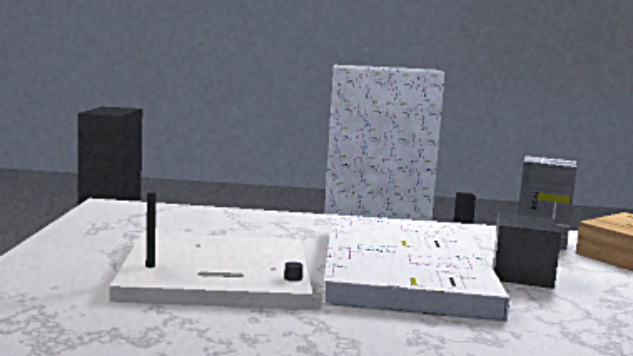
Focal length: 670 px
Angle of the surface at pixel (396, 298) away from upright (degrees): 1
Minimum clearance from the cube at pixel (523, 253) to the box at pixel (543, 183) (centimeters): 8.3
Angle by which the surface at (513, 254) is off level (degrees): 90
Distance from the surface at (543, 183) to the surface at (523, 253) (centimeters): 14.4
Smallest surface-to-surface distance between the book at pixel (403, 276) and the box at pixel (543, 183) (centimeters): 5.8
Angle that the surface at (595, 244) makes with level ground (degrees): 90
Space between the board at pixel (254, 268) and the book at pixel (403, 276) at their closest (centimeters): 0.9
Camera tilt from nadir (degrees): 78
